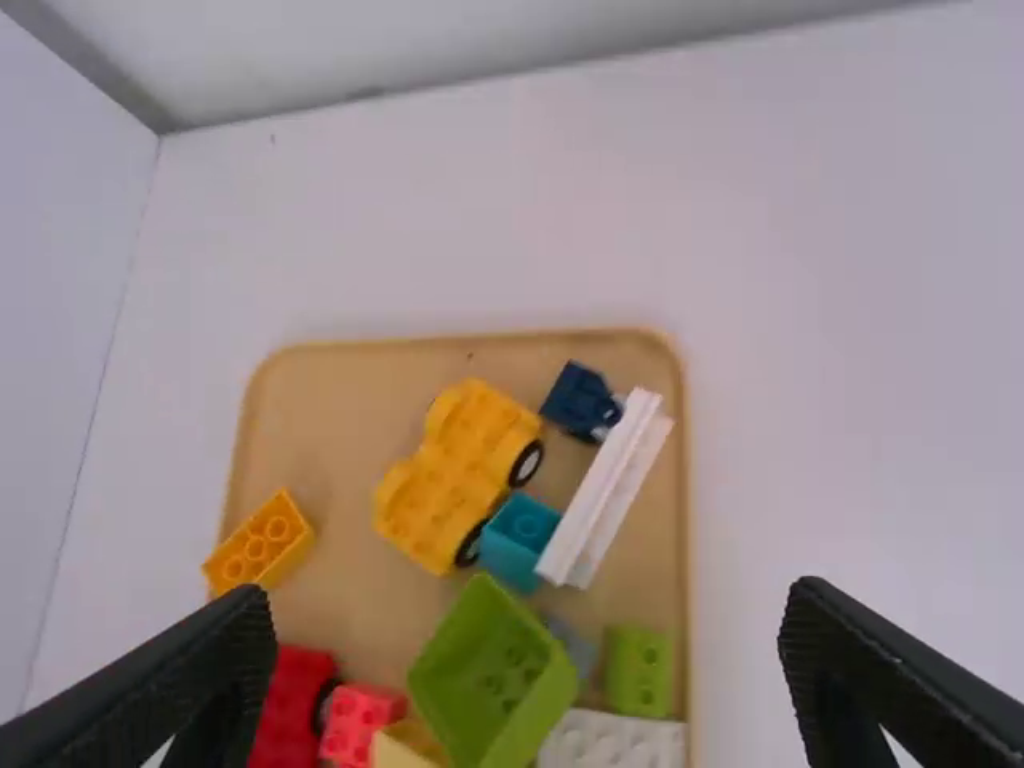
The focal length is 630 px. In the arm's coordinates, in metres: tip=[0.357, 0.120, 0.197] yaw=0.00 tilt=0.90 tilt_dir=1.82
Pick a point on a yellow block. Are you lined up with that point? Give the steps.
Yellow block: at (272, 543)
Spot straight below the gripper: (663, 640)
Offset right in the image ≈ -0.213 m
Offset up in the image ≈ 0.054 m
Image right, in the arm's axes = (cos(yaw), sin(yaw)) = (cos(0.00), sin(0.00)) = (1.000, 0.000)
Image up, in the arm's axes = (-sin(yaw), cos(yaw)) = (0.000, 1.000)
Move = offset right × image right + offset up × image up = -0.213 × (1.000, 0.000) + 0.054 × (0.000, 1.000) = (-0.213, 0.054) m
Goal = tip + move = (0.357, 0.120) + (-0.213, 0.054) = (0.144, 0.174) m
Distance to move = √((-0.213)² + 0.054²) = 0.220 m
Lined up (within 0.02 m)? 0.220 ≥ 0.02, so no
